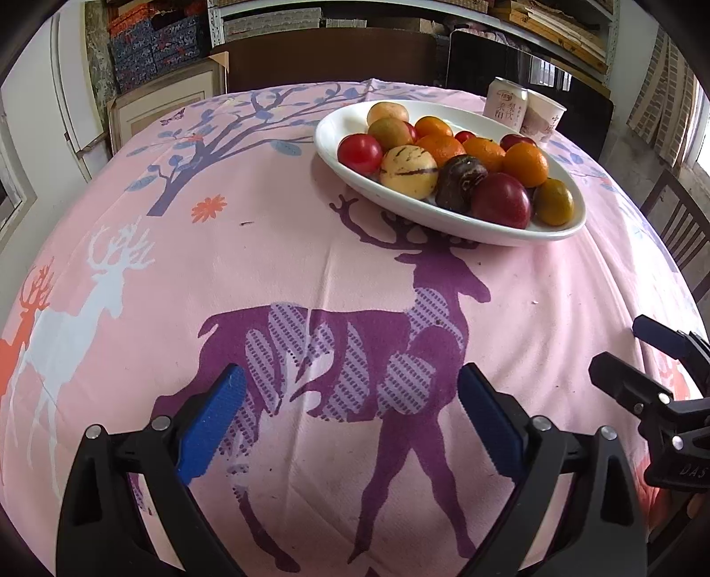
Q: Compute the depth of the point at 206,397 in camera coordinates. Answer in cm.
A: It's roughly 8.3 cm from the lens.
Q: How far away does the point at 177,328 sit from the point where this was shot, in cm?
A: Somewhere near 13.1 cm.
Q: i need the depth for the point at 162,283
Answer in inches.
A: 5.8 in.
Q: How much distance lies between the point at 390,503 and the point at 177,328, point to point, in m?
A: It comes to 0.139 m.
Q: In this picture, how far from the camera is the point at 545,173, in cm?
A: Around 14.2 cm.
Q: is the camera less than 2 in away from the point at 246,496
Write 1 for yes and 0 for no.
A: 0
